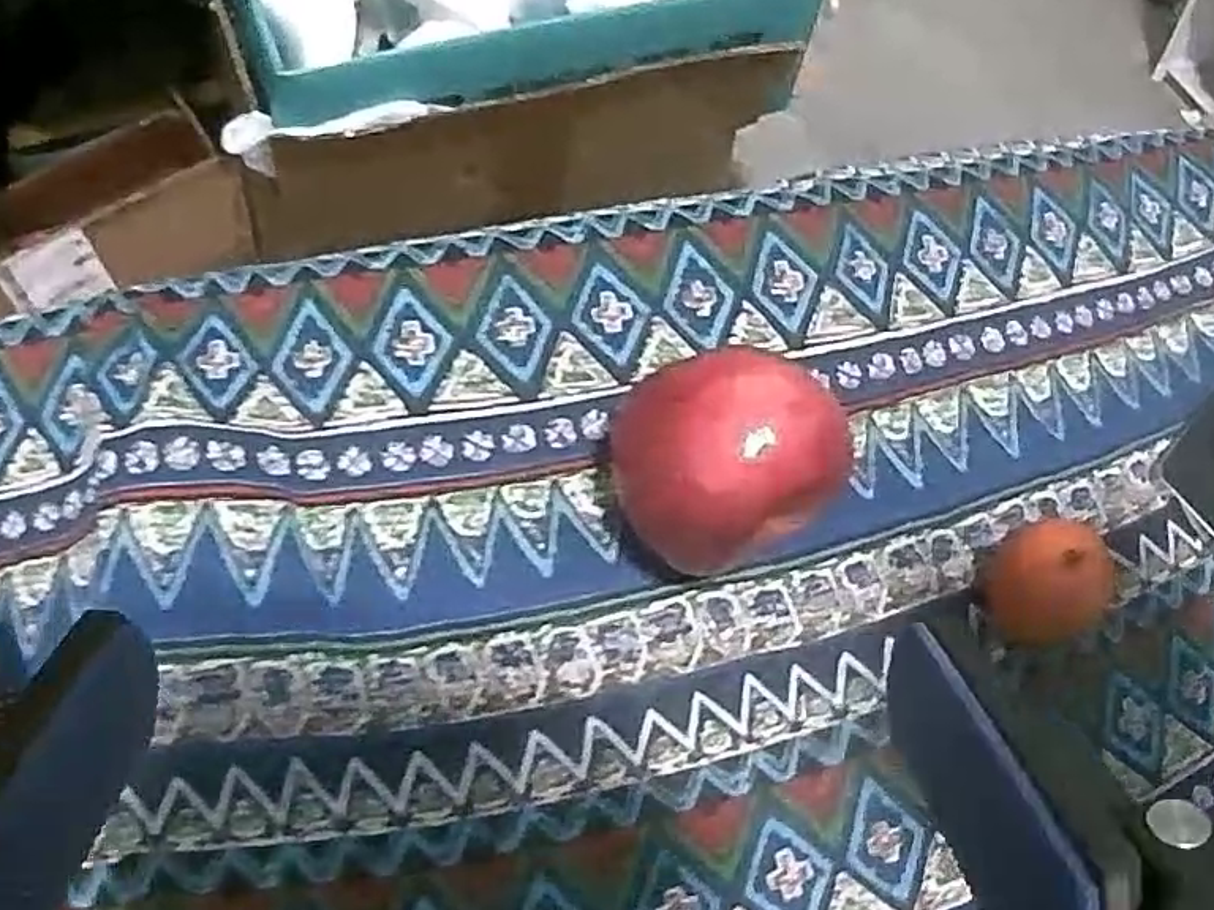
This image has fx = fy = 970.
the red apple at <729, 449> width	72 millimeters.
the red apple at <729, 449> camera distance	266 millimeters.
